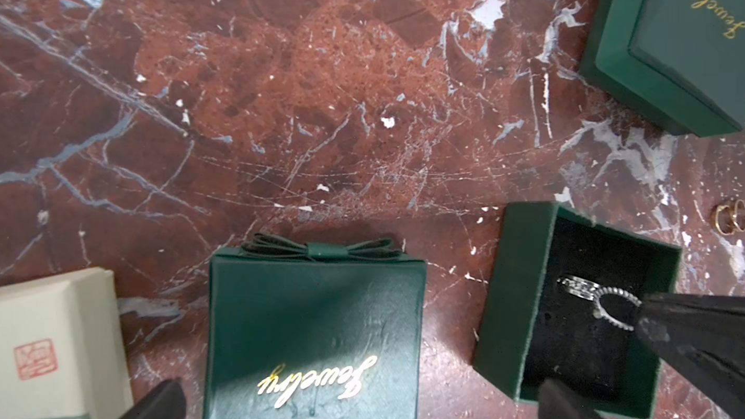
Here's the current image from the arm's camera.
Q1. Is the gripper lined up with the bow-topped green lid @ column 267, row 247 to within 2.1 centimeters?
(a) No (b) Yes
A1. (a)

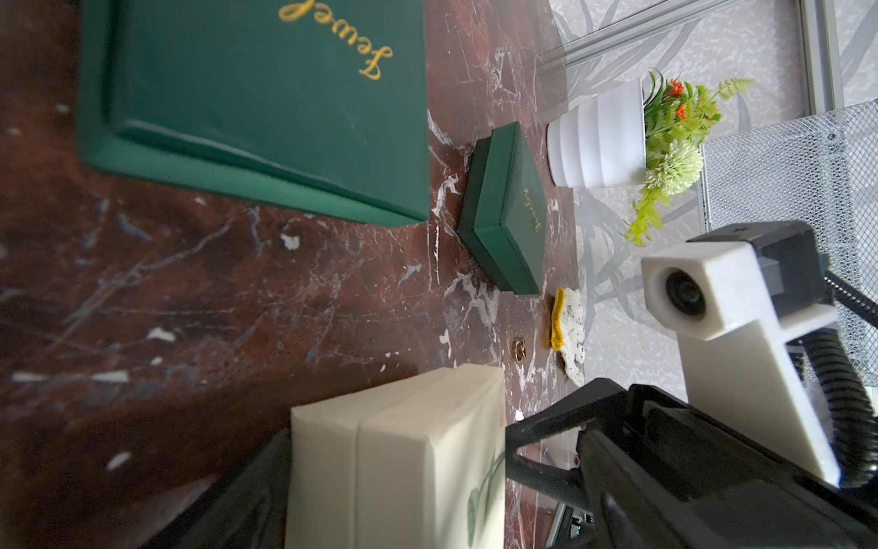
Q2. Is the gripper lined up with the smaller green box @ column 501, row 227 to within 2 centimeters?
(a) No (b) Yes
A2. (a)

